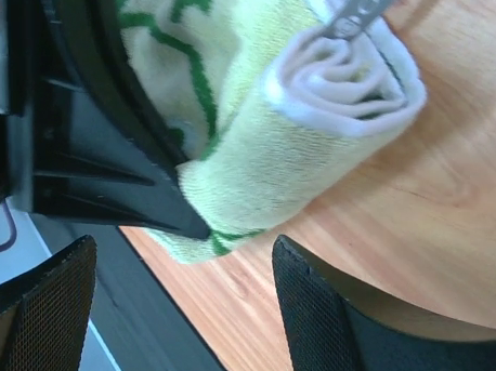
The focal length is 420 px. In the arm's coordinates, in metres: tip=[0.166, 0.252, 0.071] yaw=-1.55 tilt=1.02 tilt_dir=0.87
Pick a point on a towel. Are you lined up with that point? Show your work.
Towel: at (273, 107)
Going straight down, the gripper lands at: (247, 230)
Gap right in the image ≈ 0.033 m
Gap up in the image ≈ 0.051 m
Image right, in the arm's axes = (cos(yaw), sin(yaw)) = (cos(-1.55), sin(-1.55)) = (0.021, -1.000)
Image up, in the arm's axes = (-sin(yaw), cos(yaw)) = (1.000, 0.021)
Move = gap right · image right + gap up · image up = 0.033 · (0.021, -1.000) + 0.051 · (1.000, 0.021) = (0.052, -0.032) m
Goal = tip + move = (0.166, 0.252) + (0.052, -0.032) = (0.218, 0.220) m
Length of the move = √(0.052² + (-0.032)²) = 0.061 m
Lined up (within 0.02 m)? 0.061 ≥ 0.02, so no
